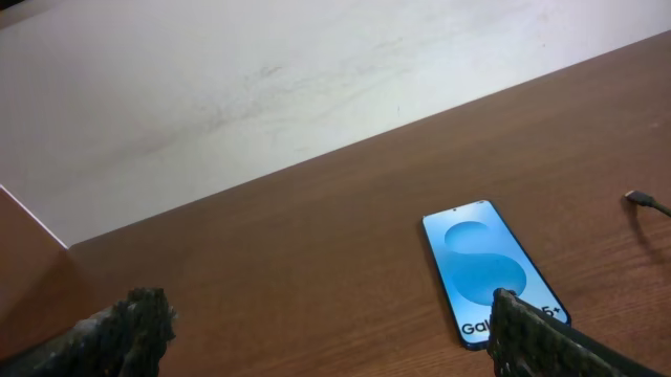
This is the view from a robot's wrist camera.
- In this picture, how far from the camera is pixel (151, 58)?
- Around 53.2 centimetres.
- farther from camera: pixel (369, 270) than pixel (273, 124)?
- Nope.
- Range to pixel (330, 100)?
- Around 58.9 centimetres.
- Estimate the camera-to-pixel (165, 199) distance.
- Around 65.3 centimetres.
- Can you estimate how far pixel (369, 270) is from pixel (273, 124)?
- Around 35.4 centimetres.
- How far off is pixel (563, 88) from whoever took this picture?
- Around 53.3 centimetres.
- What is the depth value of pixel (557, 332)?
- Around 7.0 centimetres.
